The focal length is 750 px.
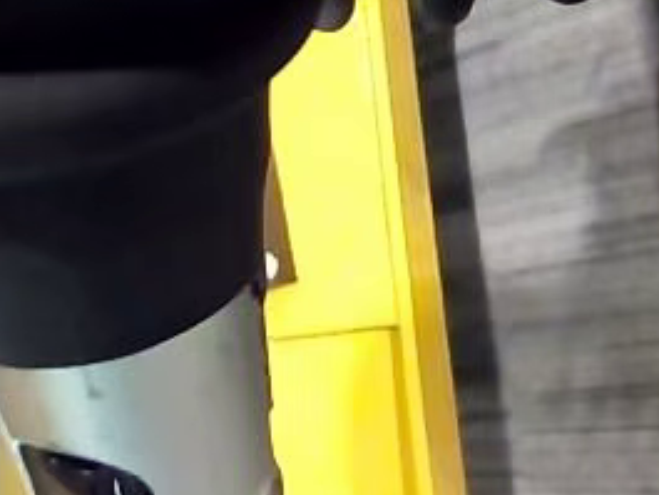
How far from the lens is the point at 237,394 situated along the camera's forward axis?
6.9 centimetres

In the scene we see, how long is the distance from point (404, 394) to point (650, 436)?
0.244 m

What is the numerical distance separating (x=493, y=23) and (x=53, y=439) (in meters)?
0.716

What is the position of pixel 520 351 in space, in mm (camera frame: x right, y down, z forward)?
(171, 92, 678)

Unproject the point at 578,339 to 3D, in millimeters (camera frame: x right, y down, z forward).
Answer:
(214, 78, 651)

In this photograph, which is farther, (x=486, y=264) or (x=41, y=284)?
(x=486, y=264)

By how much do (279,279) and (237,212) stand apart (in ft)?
1.613

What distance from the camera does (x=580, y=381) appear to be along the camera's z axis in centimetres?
64.7

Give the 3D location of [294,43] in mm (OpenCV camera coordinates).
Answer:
(-3, -17, 61)

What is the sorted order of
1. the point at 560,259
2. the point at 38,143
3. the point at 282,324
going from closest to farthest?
the point at 38,143 < the point at 282,324 < the point at 560,259

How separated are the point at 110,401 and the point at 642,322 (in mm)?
624

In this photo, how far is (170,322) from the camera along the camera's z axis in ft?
0.201

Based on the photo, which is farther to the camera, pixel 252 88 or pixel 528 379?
pixel 528 379

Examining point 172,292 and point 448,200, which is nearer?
point 172,292

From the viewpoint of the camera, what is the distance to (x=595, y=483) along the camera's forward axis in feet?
2.083

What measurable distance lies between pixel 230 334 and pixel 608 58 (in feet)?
2.171

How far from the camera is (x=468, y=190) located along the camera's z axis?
0.719 meters

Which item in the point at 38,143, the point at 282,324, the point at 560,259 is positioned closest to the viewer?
the point at 38,143

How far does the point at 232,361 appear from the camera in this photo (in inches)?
2.66

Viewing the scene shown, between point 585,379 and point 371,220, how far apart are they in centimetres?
26.3

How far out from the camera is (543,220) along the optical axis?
675 millimetres

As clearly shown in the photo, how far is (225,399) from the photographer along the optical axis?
0.068 metres

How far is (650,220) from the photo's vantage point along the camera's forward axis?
0.623 m
